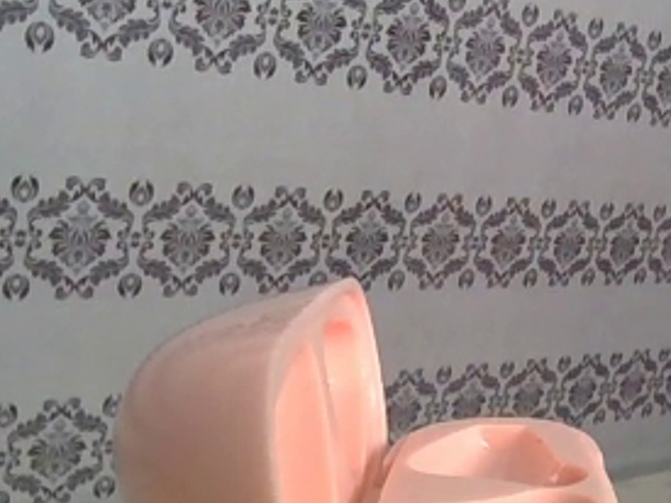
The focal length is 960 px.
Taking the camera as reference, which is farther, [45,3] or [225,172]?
[225,172]

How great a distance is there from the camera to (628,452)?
0.844m

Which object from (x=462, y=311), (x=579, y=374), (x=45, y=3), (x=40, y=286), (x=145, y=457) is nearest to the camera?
(x=145, y=457)

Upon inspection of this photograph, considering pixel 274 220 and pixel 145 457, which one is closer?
pixel 145 457

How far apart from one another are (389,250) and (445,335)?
0.301ft

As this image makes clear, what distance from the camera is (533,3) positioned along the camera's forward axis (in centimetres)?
62.3

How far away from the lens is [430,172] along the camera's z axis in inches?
25.09

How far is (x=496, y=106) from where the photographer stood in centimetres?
64.0

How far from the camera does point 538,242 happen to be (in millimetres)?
705

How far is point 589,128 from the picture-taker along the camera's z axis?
0.686 meters

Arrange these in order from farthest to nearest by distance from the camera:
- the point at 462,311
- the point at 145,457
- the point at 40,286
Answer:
the point at 462,311, the point at 40,286, the point at 145,457

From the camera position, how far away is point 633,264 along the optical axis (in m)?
0.761

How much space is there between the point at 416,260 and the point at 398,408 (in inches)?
4.61

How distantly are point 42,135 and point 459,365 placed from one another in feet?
1.119

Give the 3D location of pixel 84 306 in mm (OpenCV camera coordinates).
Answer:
(-138, 31, 566)

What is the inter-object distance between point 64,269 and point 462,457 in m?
0.487

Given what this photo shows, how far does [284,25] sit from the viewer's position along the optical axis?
1.819ft

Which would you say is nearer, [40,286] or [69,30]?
[69,30]

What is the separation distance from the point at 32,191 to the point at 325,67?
175 millimetres

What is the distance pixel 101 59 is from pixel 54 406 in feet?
0.659

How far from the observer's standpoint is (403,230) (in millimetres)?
645

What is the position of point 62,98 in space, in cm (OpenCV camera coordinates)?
(-13.7, -7.8, 51.8)

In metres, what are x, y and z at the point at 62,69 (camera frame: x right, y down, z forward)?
(-0.136, -0.092, 0.512)
